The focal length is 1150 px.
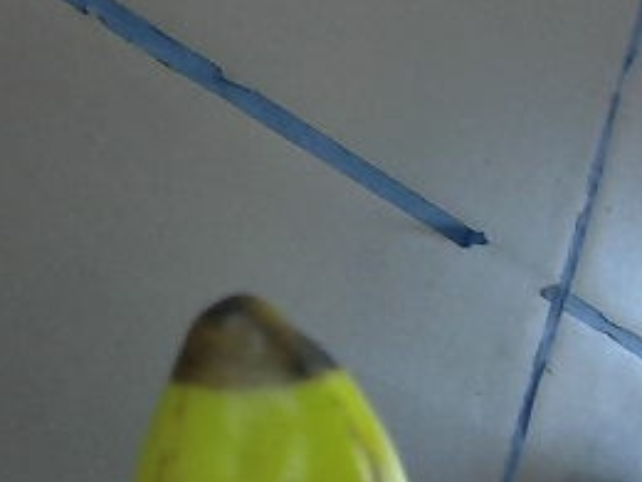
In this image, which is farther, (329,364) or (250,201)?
(250,201)

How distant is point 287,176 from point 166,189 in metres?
0.062

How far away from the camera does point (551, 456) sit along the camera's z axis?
25.08 inches

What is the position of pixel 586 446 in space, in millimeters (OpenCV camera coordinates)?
(145, 113, 662)

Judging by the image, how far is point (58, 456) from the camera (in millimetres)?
394

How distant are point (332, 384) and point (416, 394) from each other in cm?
40.9

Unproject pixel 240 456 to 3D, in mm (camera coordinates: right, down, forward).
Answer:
(-9, 24, 128)

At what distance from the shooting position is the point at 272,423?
131 millimetres

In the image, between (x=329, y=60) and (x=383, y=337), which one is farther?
(x=383, y=337)

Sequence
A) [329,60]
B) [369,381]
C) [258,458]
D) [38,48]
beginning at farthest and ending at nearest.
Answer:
1. [369,381]
2. [329,60]
3. [38,48]
4. [258,458]

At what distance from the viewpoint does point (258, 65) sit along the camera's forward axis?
440 millimetres

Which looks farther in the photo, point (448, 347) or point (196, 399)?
point (448, 347)

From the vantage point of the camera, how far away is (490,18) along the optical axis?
0.546 metres

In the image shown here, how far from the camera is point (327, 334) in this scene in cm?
49.0

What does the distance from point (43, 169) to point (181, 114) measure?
0.062 m

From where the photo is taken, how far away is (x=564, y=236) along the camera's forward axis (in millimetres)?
618

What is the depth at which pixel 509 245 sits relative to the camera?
0.583 metres

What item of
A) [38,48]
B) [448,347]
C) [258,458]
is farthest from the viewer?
[448,347]

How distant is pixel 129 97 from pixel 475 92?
204mm

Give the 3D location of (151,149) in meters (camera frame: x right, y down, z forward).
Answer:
(-0.060, -0.033, 0.406)

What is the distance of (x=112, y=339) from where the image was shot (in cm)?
40.5

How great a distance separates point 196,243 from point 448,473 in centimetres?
20.7

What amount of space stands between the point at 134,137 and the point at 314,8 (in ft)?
0.338
